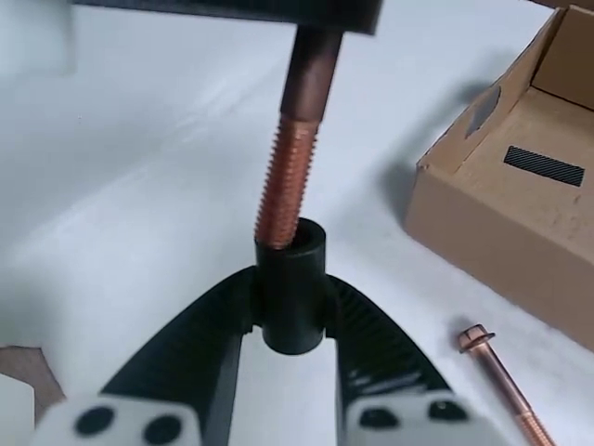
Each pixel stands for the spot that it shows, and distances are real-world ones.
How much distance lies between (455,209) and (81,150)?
288 mm

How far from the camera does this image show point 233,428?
8.56 inches

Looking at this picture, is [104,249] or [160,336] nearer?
[160,336]

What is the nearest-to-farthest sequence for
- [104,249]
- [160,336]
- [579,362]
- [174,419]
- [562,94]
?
[174,419], [160,336], [579,362], [104,249], [562,94]

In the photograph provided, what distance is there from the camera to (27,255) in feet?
0.932

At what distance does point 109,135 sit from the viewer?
0.347 metres

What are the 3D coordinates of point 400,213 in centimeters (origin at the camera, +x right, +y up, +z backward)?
(6.6, 0.7, -28.9)

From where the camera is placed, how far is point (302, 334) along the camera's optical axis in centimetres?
13.0

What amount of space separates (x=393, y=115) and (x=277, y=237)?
26.0cm

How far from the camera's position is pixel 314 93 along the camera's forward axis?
10.0 centimetres

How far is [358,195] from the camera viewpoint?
30.0 centimetres

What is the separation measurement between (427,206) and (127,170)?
0.225 meters

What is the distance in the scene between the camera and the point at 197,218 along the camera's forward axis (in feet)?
0.968

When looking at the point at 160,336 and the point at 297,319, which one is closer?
the point at 160,336

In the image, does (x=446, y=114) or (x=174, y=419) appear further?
(x=446, y=114)

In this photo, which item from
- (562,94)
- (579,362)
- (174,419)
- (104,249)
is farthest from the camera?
(562,94)

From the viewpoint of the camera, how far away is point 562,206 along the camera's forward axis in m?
0.284

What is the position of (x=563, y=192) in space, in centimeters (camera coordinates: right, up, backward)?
(17.8, 2.1, -29.0)

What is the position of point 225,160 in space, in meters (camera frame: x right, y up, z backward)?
(-0.062, 0.049, -0.325)

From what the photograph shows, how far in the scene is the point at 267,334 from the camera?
0.441 feet

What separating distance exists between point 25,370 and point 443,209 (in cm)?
25.2

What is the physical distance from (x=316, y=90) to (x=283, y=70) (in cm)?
30.7

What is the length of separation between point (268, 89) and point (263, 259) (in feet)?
0.927
